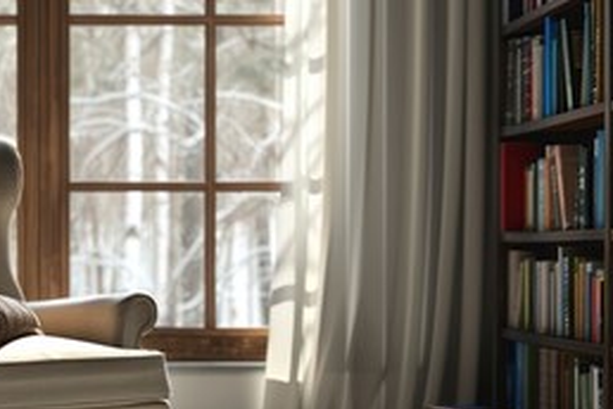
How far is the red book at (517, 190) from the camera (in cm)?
496.5
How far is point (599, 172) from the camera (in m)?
4.39
